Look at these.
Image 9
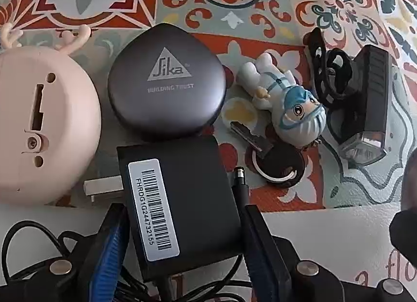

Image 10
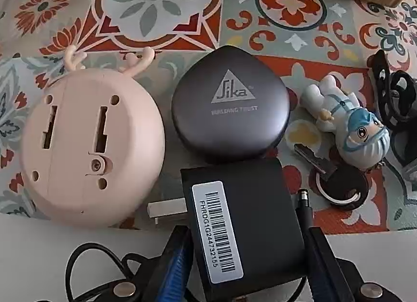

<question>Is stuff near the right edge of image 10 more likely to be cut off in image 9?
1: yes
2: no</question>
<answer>2: no</answer>
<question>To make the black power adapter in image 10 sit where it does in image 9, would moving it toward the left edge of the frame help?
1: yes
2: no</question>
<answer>1: yes</answer>
